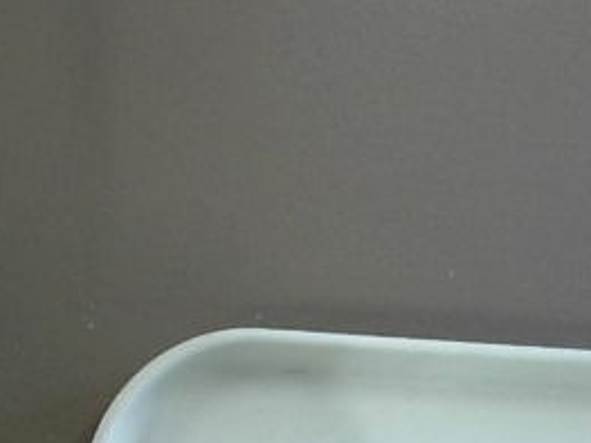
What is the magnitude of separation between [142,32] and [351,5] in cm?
5.0

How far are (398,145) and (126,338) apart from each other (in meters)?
0.077

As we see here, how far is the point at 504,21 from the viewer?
0.258 metres

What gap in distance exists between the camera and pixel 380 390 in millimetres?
237

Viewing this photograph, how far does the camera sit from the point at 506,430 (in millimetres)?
242

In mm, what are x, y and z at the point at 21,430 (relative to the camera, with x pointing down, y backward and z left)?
(45, -219, 59)

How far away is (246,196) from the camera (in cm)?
23.8

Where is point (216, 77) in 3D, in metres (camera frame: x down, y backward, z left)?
(-0.033, -0.240, 0.018)

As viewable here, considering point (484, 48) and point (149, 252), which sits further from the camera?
point (484, 48)

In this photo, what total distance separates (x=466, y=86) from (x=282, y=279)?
0.210 feet

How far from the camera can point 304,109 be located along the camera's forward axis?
244mm

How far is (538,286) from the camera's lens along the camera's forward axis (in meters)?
0.250

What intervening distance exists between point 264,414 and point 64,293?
52 millimetres

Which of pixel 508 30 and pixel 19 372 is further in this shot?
pixel 508 30

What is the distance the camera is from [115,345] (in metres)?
0.226

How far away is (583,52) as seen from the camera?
261 mm

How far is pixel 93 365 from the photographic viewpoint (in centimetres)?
22.5

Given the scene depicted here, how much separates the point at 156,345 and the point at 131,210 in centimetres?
3.1

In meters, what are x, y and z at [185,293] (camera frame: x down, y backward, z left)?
(0.016, -0.231, 0.025)

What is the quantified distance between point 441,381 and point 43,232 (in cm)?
9.5
